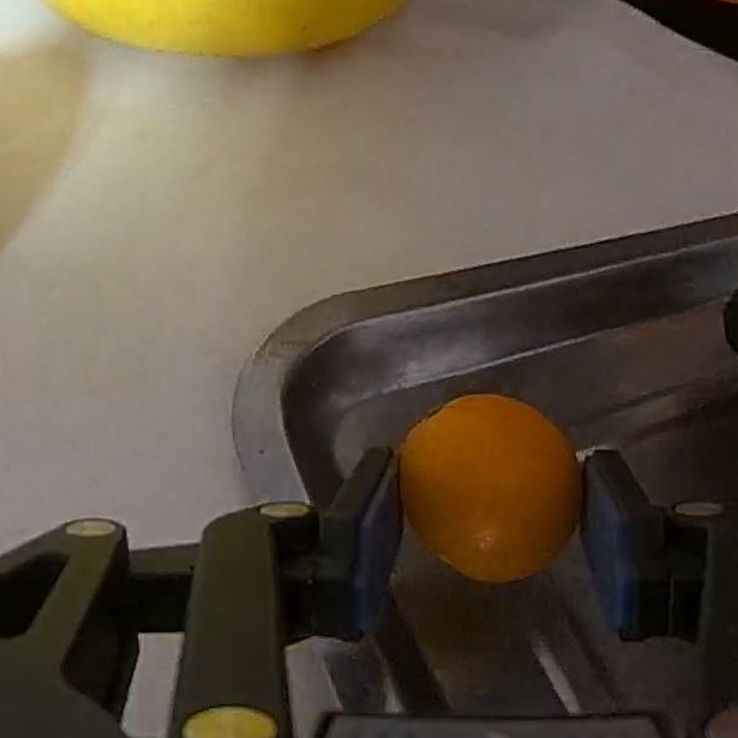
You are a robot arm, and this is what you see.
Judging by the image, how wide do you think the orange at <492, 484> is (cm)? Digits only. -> 3.2
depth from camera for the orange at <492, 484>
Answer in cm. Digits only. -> 13.9
